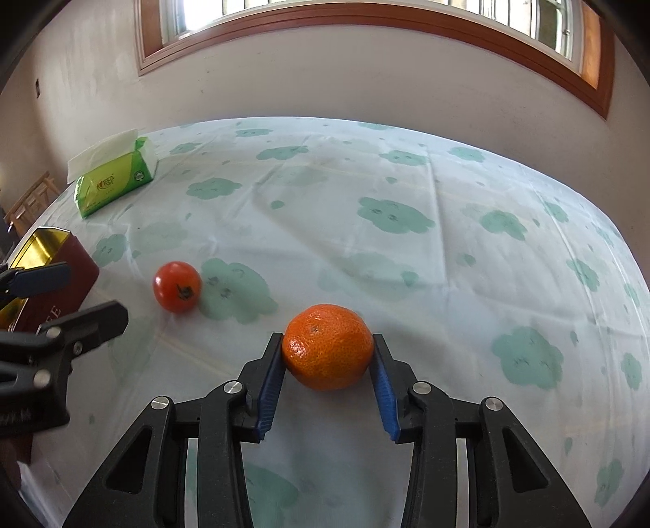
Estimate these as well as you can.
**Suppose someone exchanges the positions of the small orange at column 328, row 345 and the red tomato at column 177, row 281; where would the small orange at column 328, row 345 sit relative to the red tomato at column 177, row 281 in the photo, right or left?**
left

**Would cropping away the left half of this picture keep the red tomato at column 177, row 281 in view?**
no

